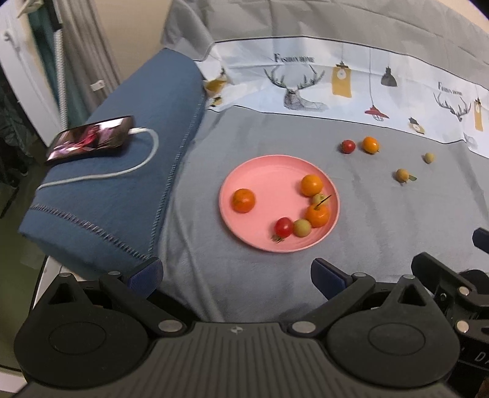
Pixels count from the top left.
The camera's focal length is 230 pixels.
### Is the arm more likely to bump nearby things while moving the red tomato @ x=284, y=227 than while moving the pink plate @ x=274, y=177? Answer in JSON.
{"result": "no"}

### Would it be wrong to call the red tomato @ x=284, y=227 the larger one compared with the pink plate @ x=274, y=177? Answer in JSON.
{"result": "yes"}

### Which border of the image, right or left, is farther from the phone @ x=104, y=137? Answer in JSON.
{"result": "right"}

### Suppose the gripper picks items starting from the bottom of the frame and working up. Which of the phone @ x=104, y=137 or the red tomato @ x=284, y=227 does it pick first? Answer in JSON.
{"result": "the red tomato"}

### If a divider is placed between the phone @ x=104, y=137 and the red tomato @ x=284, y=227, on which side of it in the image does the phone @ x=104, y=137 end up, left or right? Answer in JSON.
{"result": "left"}

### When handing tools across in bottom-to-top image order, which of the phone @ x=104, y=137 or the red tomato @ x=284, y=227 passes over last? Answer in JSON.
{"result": "the phone"}

